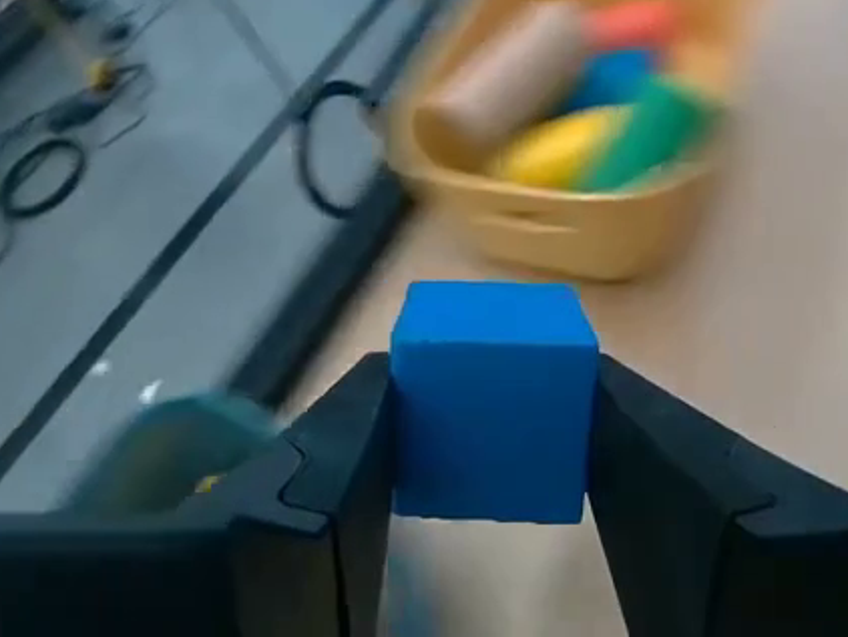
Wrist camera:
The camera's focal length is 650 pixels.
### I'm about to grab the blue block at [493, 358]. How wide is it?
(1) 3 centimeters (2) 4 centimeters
(1) 3 centimeters

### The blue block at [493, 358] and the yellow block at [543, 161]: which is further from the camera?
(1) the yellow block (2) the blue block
(1) the yellow block

